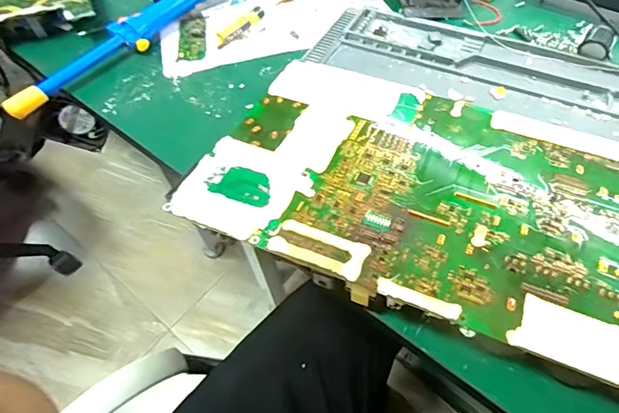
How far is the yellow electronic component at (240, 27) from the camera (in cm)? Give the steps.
Endpoints: (217, 44), (263, 10)
Actual size ≈ 7.3 cm
Size in the image = sqrt((263 - 217)^2 + (44 - 10)^2) = 57 px
Focal length ≈ 410 px
Distance from the camera = focal length * actual size / size in the image = 410 * 7.3 / 57 = 52.5 cm
